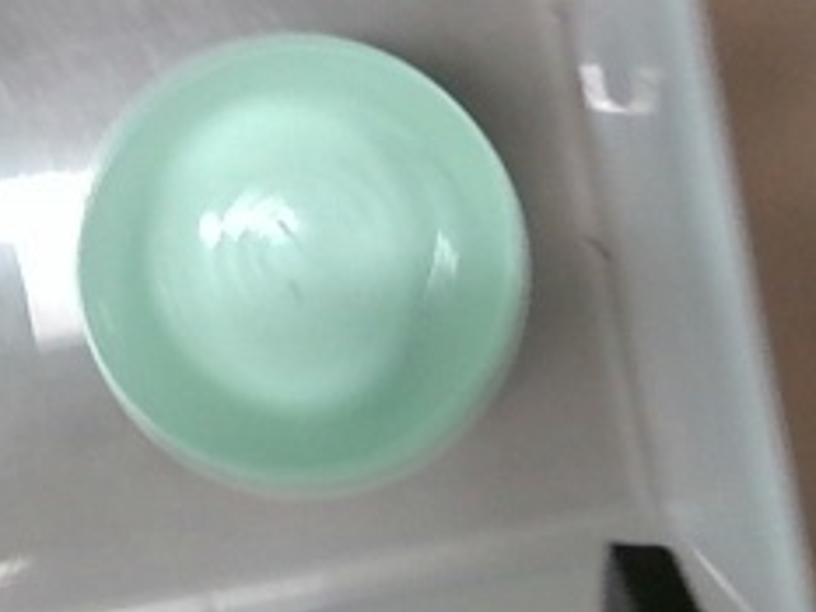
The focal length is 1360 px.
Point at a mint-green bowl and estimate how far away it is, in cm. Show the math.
Pixel: (302, 232)
Edge pixels: (302, 36), (302, 491)
Size in the image = 491 − 36 = 455 px
True size ≈ 12.7 cm
Distance from the camera = focal length × true size / size in the image = 1360 × 12.7 / 455 = 38.0 cm
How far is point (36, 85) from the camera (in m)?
0.408
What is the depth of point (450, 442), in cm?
40.7
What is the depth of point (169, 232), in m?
0.406
